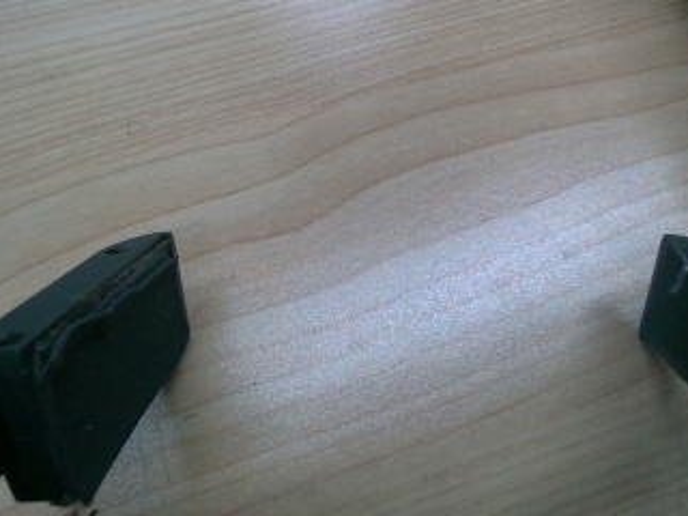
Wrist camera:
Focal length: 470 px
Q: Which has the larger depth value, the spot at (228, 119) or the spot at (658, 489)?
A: the spot at (228, 119)
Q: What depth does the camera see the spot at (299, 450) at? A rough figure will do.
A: 9 cm
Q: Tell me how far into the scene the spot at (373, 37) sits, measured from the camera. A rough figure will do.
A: 13 cm
